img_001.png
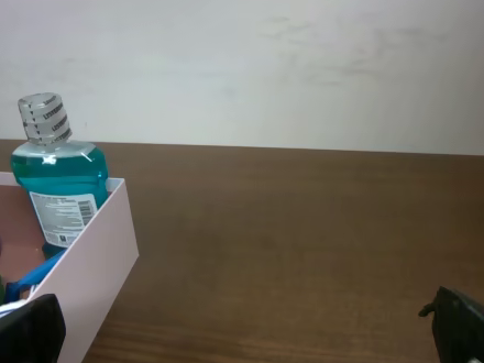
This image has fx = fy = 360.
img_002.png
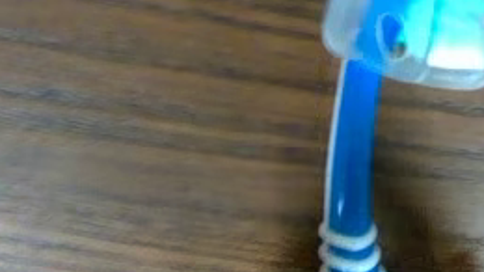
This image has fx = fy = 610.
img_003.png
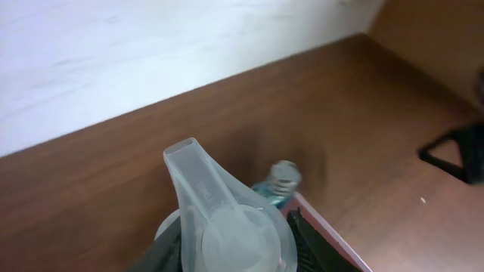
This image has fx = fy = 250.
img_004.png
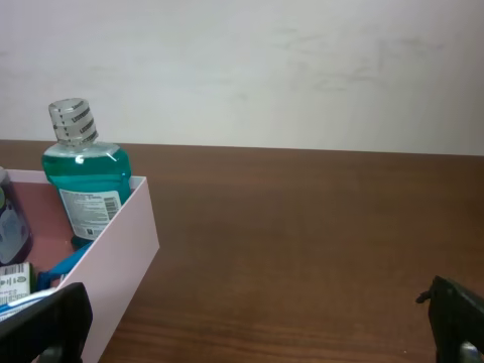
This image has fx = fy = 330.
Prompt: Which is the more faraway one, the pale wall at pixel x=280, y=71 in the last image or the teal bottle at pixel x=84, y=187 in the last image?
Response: The pale wall is further.

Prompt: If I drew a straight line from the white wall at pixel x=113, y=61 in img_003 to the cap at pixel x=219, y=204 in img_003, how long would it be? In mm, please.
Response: I get 429 mm.

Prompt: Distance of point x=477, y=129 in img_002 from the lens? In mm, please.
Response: The camera is 89 mm from point x=477, y=129 in img_002.

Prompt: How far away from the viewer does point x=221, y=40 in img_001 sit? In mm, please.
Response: That's 551 mm.

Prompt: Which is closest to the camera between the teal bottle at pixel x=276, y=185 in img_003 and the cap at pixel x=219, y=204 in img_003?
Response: That would be the cap.

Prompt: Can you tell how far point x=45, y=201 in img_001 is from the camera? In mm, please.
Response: 295 mm, roughly.

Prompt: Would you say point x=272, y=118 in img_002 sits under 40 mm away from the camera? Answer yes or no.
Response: No

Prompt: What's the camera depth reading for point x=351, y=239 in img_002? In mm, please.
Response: Roughly 91 mm.

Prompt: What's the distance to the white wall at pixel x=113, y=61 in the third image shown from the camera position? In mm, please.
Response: Maybe 420 mm.

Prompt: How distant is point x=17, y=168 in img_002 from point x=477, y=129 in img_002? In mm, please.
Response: It comes to 70 mm.

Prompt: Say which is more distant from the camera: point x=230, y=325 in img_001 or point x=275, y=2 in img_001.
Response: Point x=275, y=2 in img_001, it's more distant.

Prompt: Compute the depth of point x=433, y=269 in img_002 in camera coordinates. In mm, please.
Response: Depth: 95 mm.

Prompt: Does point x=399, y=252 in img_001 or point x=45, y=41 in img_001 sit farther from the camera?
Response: Point x=45, y=41 in img_001 is more distant.

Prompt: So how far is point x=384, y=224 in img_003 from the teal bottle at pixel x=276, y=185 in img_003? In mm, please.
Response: About 297 mm, straight-line.

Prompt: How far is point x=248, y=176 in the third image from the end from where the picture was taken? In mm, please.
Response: Its depth is about 95 mm.

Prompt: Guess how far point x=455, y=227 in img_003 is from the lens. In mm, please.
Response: Around 456 mm.

